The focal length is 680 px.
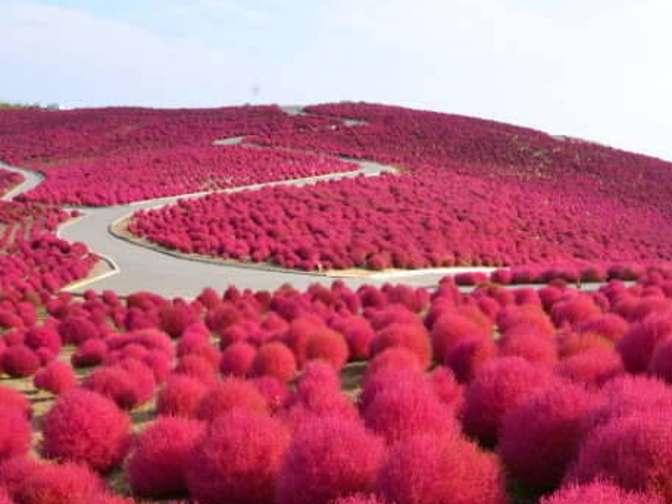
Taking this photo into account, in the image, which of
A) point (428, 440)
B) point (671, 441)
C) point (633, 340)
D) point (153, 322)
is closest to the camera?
point (671, 441)

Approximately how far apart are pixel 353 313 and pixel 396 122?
4470 centimetres

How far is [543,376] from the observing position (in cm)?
606

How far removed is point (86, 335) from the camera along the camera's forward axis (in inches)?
566

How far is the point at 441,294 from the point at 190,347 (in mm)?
6388

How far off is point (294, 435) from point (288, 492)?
2.20 ft

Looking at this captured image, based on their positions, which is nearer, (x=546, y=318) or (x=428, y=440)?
(x=428, y=440)

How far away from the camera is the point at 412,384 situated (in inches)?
242

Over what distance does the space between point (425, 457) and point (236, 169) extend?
1562 inches

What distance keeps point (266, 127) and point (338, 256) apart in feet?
110

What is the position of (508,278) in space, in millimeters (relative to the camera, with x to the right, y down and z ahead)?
(5312, 819, 20808)

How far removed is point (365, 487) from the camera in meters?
4.59

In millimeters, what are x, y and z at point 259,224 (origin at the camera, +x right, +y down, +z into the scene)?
(-3284, -1176, 30019)

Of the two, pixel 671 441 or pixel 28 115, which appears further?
pixel 28 115

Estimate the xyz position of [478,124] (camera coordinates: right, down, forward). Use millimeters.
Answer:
(12179, -10832, 58561)

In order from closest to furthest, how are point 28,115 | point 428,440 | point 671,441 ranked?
point 671,441, point 428,440, point 28,115

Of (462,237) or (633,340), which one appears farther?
(462,237)

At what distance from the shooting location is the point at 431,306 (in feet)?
44.8

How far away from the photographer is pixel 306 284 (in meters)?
22.1

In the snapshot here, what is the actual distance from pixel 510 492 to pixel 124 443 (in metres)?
4.16

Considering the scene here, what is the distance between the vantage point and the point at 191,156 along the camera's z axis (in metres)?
46.1

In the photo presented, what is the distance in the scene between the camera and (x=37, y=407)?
31.7 feet

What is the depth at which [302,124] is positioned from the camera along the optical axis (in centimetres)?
5706
